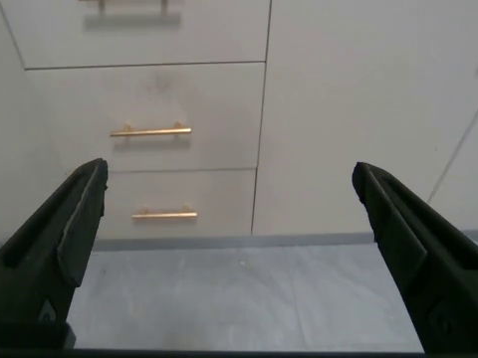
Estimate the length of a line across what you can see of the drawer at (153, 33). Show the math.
Real span ≈ 40.3 cm
Endpoints: (13, 33), (266, 33)
Apparent span = 266 - 13 = 253 px
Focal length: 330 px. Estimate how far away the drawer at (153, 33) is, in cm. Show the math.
Depth = focal length * real span / apparent span = 330 * 40.3 / 253 = 52.6 cm
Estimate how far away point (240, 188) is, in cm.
75.4
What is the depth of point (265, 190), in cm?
76.4
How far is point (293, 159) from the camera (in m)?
0.707
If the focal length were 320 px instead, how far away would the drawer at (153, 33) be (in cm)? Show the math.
Depth = focal length * real span / apparent span = 320 * 40.3 / 253 = 51.0 cm
